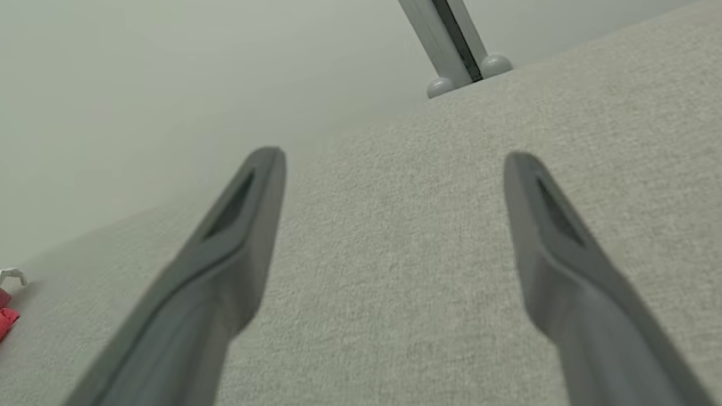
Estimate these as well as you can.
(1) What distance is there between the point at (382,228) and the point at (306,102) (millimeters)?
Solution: Approximately 490 mm.
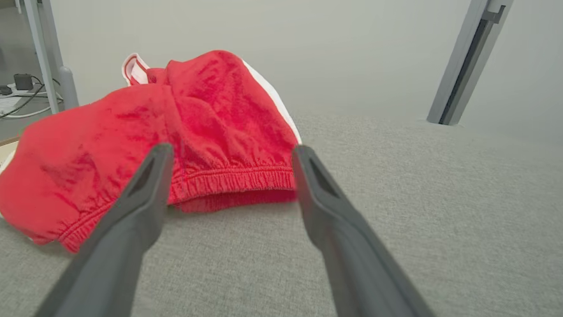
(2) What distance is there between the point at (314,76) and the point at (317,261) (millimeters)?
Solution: Approximately 571 mm.
